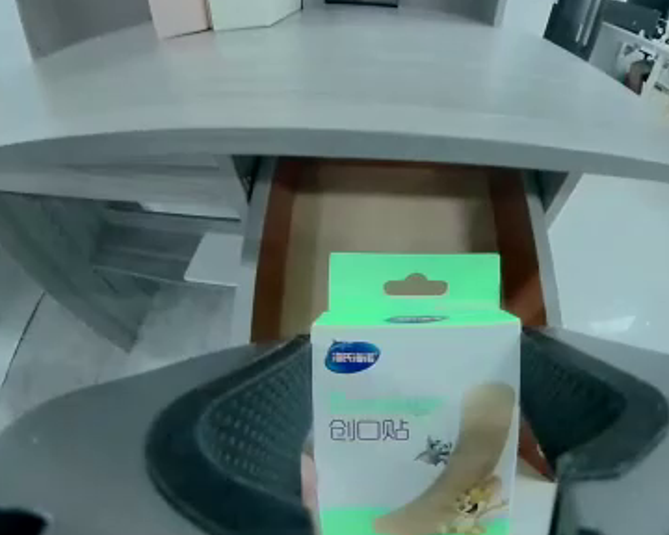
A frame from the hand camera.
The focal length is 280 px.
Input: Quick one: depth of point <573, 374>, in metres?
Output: ~0.056 metres
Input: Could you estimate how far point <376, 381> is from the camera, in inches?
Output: ~3.6 inches
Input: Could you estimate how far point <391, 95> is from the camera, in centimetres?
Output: ~10.2 centimetres
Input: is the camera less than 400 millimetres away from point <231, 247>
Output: No
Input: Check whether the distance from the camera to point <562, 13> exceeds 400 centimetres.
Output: No
